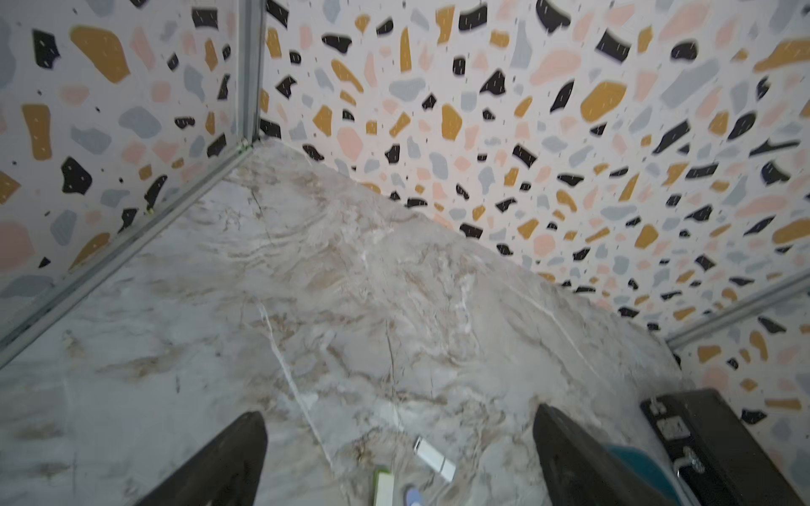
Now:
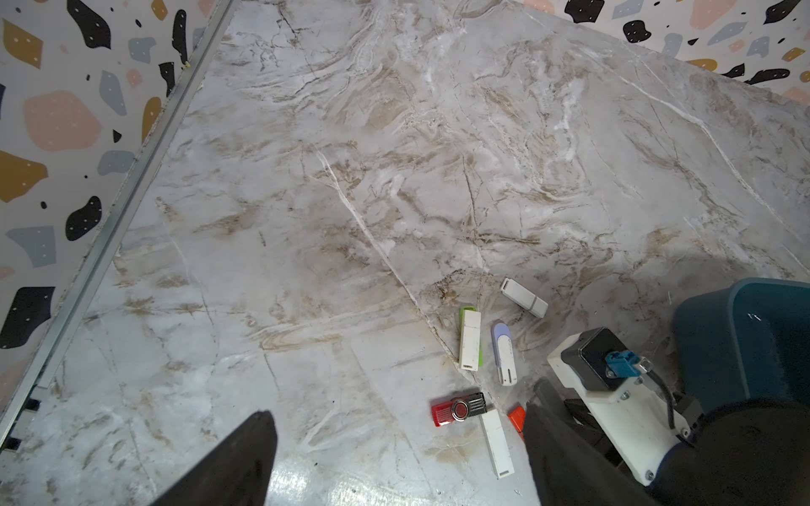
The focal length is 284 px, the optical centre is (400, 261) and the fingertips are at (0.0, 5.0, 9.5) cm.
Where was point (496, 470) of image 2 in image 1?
out of view
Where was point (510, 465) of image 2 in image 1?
out of view
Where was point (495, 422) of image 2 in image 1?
out of view
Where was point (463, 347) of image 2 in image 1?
out of view
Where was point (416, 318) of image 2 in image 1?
[329, 483]
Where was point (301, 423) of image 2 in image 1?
out of view
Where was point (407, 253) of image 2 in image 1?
[328, 407]
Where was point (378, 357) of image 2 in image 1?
out of view
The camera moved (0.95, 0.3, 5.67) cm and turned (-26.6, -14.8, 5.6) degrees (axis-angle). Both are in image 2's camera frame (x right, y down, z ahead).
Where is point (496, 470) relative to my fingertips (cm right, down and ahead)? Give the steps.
Match in image 1: out of view, so can't triangulate
Depth ≈ 27.0 cm
Right of the camera ≈ 9.2 cm
Down from the camera ≈ 18.6 cm
Offset = (right, down, depth) - fingertips = (9.2, 18.6, 27.0) - (0.0, 5.0, 9.5) = (9.2, 13.6, 17.5) cm
Between the fingers? no
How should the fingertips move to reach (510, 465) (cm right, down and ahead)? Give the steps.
Match in image 1: out of view, so can't triangulate
Depth ≈ 27.2 cm
Right of the camera ≈ 10.5 cm
Down from the camera ≈ 18.2 cm
Offset = (right, down, depth) - fingertips = (10.5, 18.2, 27.2) - (0.0, 5.0, 9.5) = (10.5, 13.2, 17.7) cm
Between the fingers? no
